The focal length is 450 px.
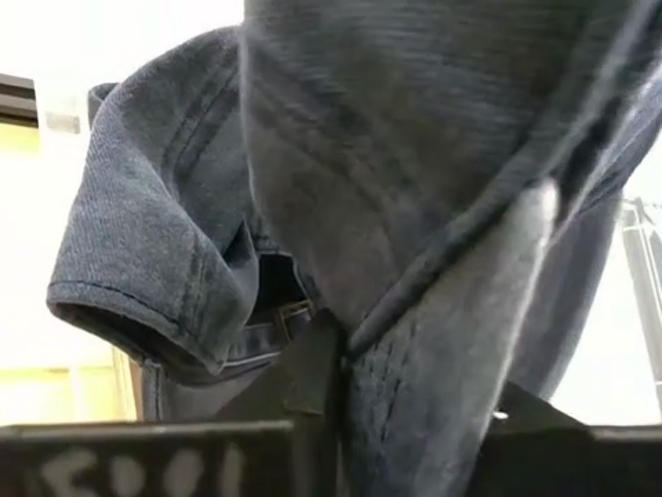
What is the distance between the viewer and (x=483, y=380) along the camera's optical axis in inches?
2.25

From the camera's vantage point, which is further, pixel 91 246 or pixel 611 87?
pixel 91 246

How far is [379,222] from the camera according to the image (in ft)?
0.252

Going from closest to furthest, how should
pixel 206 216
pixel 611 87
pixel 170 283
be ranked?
1. pixel 611 87
2. pixel 170 283
3. pixel 206 216

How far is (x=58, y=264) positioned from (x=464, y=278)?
8.8 cm

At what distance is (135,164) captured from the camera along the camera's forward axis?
12.1 centimetres

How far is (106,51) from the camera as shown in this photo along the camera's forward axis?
0.285m

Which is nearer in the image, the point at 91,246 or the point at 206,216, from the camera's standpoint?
the point at 91,246

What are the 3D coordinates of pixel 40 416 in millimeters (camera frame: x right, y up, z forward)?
(-149, -86, 225)

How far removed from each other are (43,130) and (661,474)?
307 mm

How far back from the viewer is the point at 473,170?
61 mm

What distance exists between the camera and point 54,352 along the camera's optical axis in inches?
9.25

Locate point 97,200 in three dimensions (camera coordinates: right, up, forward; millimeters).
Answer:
(-56, 11, 106)

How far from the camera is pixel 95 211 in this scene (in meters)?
0.105

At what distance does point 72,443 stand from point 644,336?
2.080 feet

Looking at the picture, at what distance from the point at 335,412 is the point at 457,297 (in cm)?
2.8

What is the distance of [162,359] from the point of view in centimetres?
12.2
